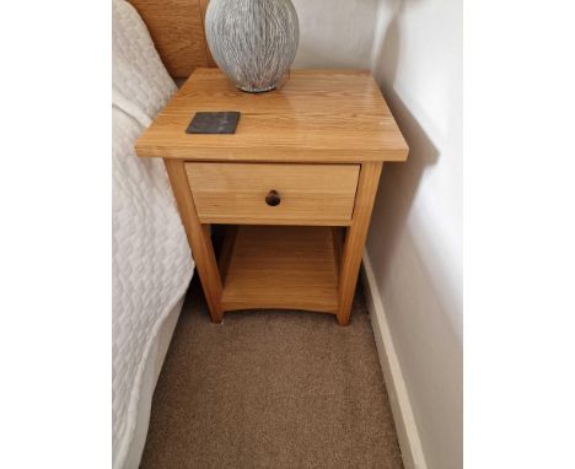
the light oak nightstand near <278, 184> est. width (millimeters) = 489
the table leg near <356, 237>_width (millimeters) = 43
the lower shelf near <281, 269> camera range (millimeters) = 1132
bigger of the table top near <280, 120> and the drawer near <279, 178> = table top
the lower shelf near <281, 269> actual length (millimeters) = 340
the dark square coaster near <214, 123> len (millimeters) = 104
